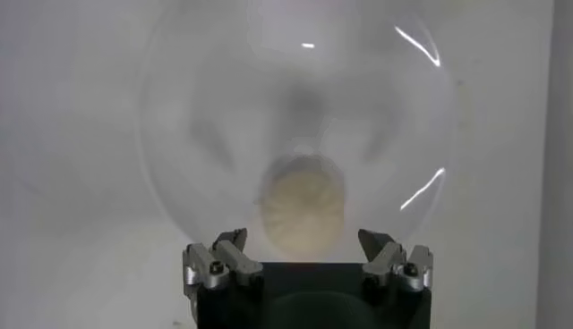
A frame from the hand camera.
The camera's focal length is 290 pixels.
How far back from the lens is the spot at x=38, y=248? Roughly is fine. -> 27 cm
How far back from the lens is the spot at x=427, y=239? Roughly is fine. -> 33 cm
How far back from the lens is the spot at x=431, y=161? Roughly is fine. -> 33 cm
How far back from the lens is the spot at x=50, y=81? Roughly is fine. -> 27 cm
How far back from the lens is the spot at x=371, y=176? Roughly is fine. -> 32 cm
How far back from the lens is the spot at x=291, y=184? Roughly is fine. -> 30 cm
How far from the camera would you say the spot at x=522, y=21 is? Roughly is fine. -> 35 cm
